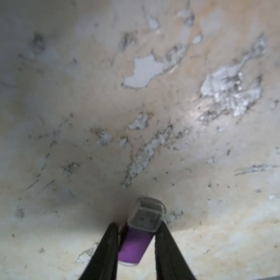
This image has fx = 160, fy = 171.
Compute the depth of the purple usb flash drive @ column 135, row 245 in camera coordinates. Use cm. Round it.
~9 cm.

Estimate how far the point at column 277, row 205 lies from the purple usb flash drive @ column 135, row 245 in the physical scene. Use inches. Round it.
~3 in.

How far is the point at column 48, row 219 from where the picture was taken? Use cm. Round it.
~9 cm.

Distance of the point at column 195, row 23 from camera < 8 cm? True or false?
True.

